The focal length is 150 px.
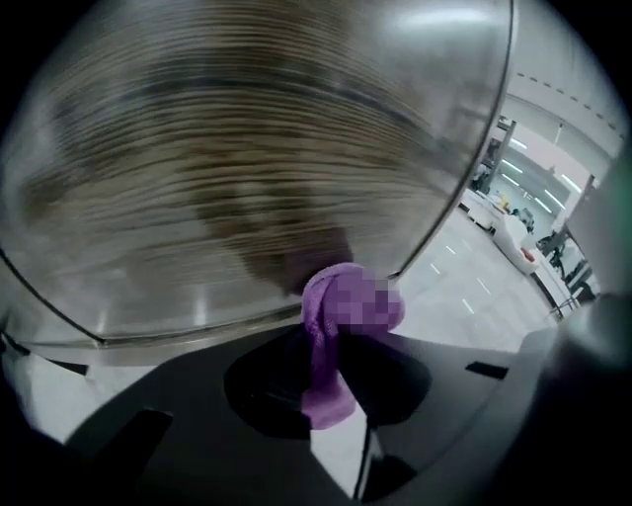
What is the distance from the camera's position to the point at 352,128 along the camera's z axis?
0.168 ft
